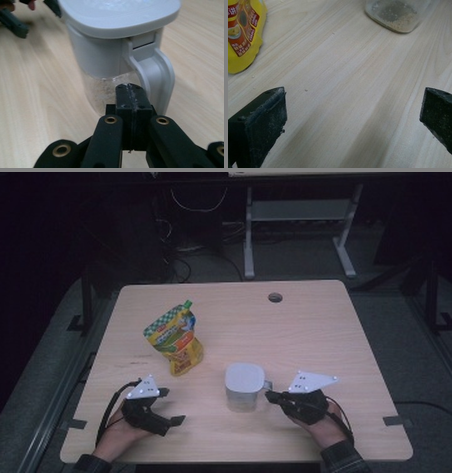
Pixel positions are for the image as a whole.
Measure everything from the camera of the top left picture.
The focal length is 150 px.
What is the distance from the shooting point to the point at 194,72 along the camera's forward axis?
0.693 ft

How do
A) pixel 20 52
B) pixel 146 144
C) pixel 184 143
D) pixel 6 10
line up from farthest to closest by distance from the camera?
pixel 20 52 → pixel 6 10 → pixel 146 144 → pixel 184 143

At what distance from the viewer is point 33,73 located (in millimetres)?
224

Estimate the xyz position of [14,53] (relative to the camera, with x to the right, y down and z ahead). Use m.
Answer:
(-0.166, -0.052, 0.257)

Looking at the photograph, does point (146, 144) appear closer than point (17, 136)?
Yes

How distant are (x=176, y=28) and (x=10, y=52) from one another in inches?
11.92

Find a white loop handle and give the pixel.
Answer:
[154,79]

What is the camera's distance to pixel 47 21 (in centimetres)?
32.6

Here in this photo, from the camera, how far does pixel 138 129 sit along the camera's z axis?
7.6 centimetres

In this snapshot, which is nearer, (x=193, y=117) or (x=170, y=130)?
(x=170, y=130)

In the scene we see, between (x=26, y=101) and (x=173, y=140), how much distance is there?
0.188 meters

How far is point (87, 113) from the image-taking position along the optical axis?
17.7cm

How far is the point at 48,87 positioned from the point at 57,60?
0.177ft

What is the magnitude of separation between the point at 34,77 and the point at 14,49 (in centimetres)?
9.1

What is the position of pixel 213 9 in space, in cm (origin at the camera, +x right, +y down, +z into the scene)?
(22.4, -16.4, 33.1)

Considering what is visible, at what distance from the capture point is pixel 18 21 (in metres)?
0.214

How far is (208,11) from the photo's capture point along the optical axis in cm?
32.6

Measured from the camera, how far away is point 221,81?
7.83 inches
